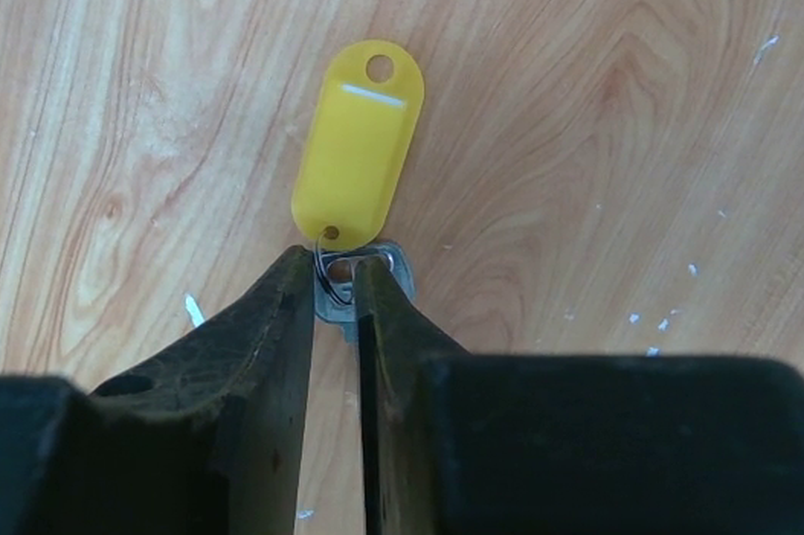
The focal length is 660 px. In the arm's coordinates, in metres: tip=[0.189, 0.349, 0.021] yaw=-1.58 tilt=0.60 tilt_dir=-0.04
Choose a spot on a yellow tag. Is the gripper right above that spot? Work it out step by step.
Yellow tag: at (371, 95)
Where the gripper would land: (332, 258)
Offset right in the picture ≈ 0.010 m
Offset up in the picture ≈ 0.039 m
Picture right, in the arm's axes = (cos(yaw), sin(yaw)) = (cos(-1.58), sin(-1.58)) = (-0.009, -1.000)
Picture up, in the arm's axes = (-sin(yaw), cos(yaw)) = (1.000, -0.009)
Move = offset right × picture right + offset up × picture up = 0.010 × (-0.009, -1.000) + 0.039 × (1.000, -0.009) = (0.039, -0.010) m
Target = tip + move = (0.189, 0.349) + (0.039, -0.010) = (0.228, 0.339) m
Distance to move = √(0.039² + (-0.010)²) = 0.040 m
Lined up (within 0.02 m)? 0.040 ≥ 0.02, so no
